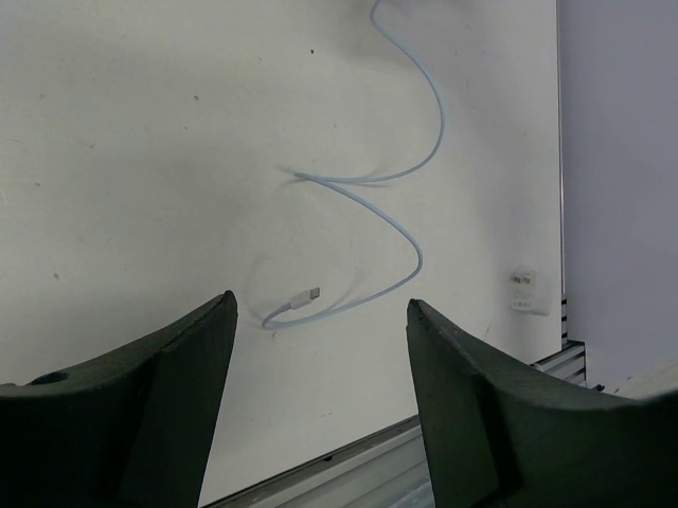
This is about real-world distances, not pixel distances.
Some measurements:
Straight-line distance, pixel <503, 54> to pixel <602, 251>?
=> 37.9 centimeters
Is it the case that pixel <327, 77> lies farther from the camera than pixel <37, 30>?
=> Yes
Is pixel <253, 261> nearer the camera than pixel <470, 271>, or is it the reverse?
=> Pixel <253, 261>
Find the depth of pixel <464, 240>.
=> 49.1 centimeters
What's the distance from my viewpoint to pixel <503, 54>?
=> 55.2 centimeters
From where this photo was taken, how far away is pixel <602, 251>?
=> 70.1 centimeters
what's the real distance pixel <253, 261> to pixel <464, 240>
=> 28.1 centimeters
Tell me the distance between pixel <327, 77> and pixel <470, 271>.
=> 28.1 centimeters
